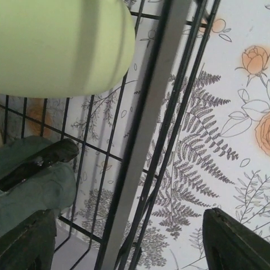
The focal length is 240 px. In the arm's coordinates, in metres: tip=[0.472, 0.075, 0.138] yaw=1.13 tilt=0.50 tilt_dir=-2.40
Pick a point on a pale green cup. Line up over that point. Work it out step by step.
Pale green cup: pixel (36, 45)
Where the gripper would land: (196, 141)
Offset right in the image ~ -0.056 m
Offset up in the image ~ 0.070 m
Image right, in the arm's axes = (cos(yaw), sin(yaw)) = (cos(1.13), sin(1.13)) = (0.427, 0.904)
Image up, in the arm's axes = (-sin(yaw), cos(yaw)) = (-0.904, 0.427)
Move = offset right * image right + offset up * image up = -0.056 * (0.427, 0.904) + 0.070 * (-0.904, 0.427) = (-0.087, -0.021) m
Target = tip + move = (0.472, 0.075) + (-0.087, -0.021) = (0.385, 0.054) m
Distance to move = sqrt((-0.087)**2 + (-0.021)**2) = 0.089 m
Lined up before moving (within 0.02 m)? 0.089 >= 0.02, so no
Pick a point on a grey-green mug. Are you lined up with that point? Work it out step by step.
Grey-green mug: pixel (47, 194)
Where the gripper would land: (196, 141)
Offset right in the image ~ -0.109 m
Offset up in the image ~ -0.043 m
Image right, in the arm's axes = (cos(yaw), sin(yaw)) = (cos(1.13), sin(1.13)) = (0.427, 0.904)
Image up, in the arm's axes = (-sin(yaw), cos(yaw)) = (-0.904, 0.427)
Move = offset right * image right + offset up * image up = -0.109 * (0.427, 0.904) + (-0.043) * (-0.904, 0.427) = (-0.008, -0.117) m
Target = tip + move = (0.472, 0.075) + (-0.008, -0.117) = (0.464, -0.042) m
Distance to move = sqrt((-0.008)**2 + (-0.117)**2) = 0.117 m
Lined up (within 0.02 m)? 0.117 >= 0.02, so no
